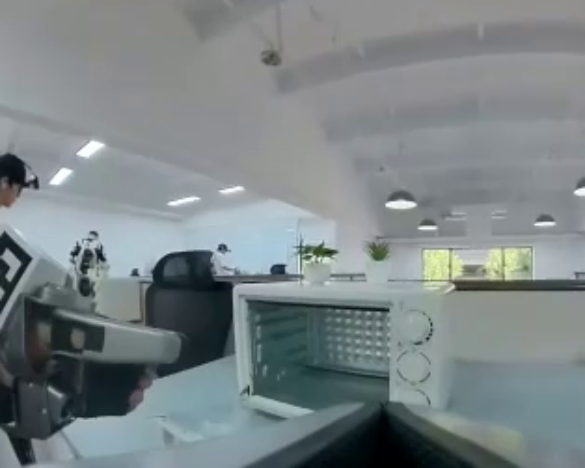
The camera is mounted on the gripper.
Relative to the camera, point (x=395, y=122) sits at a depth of 401.2 cm.
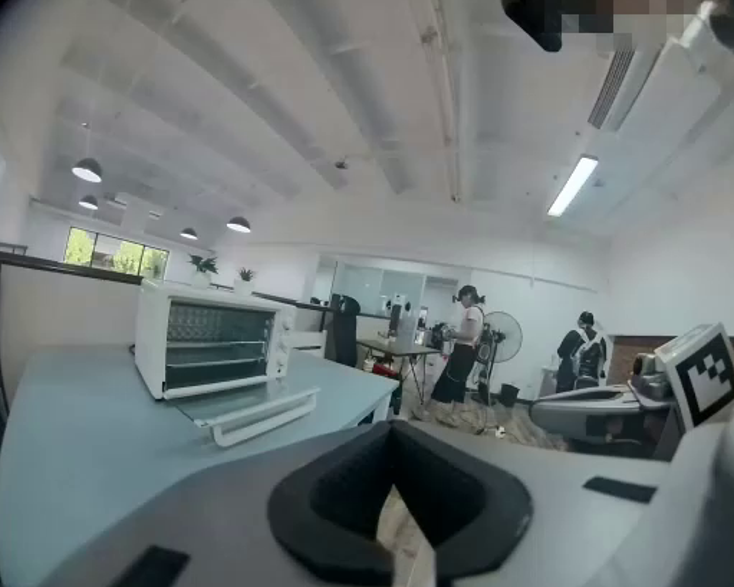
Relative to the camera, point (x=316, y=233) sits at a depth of 468.8 cm.
